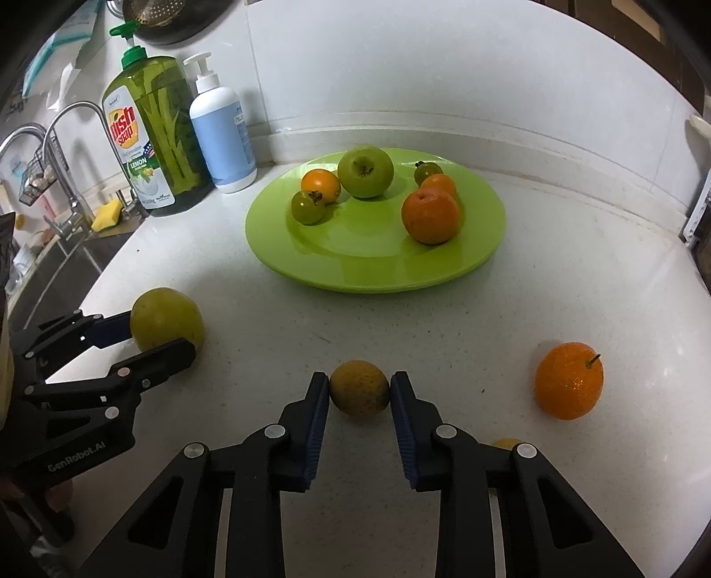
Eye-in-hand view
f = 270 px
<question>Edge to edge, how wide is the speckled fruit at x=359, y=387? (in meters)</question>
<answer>0.028</answer>
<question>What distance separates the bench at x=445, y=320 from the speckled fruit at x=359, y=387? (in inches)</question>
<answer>3.0</answer>
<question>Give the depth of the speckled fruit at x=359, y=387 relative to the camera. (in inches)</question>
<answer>4.4</answer>
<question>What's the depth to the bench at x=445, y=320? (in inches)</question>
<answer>6.4</answer>
